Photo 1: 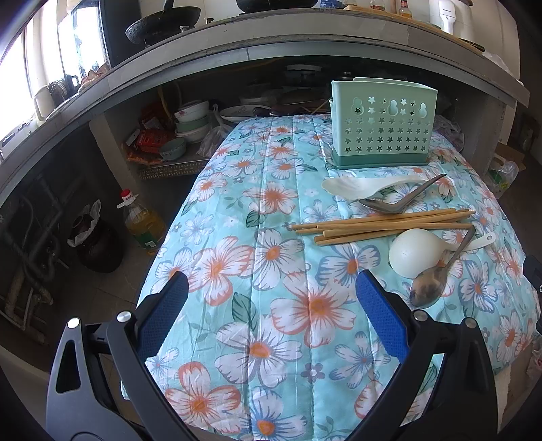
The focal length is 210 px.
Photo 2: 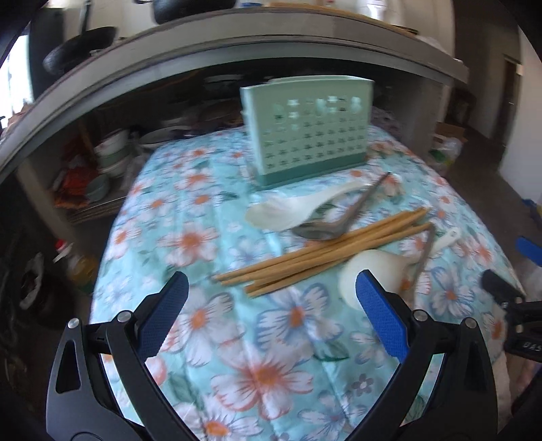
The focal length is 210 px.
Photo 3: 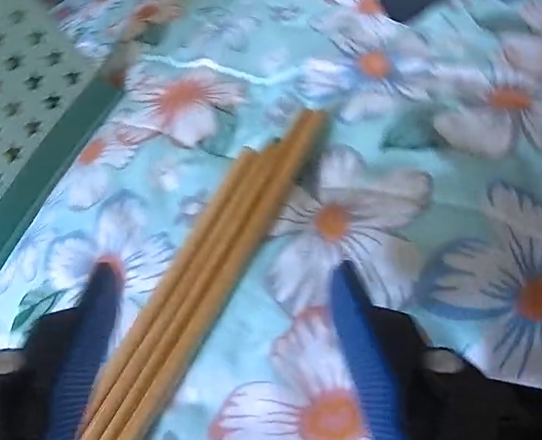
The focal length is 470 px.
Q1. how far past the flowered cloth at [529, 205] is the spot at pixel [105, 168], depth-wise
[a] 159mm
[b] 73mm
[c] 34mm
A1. [b] 73mm

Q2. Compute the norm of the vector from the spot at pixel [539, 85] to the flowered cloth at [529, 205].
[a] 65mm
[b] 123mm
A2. [a] 65mm

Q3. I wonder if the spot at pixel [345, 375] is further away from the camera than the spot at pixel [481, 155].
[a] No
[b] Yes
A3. [a] No

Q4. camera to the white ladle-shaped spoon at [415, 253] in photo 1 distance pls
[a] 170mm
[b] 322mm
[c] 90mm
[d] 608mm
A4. [a] 170mm

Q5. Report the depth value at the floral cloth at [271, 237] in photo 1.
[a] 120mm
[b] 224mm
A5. [b] 224mm

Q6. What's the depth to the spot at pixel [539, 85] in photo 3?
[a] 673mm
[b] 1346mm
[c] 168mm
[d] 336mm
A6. [c] 168mm

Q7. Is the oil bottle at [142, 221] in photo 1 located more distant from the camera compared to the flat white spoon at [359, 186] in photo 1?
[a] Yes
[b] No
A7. [a] Yes

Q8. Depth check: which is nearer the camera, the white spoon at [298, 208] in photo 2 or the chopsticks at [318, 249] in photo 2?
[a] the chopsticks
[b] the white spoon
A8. [a] the chopsticks

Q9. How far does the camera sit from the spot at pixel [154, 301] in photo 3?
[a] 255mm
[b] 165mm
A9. [b] 165mm

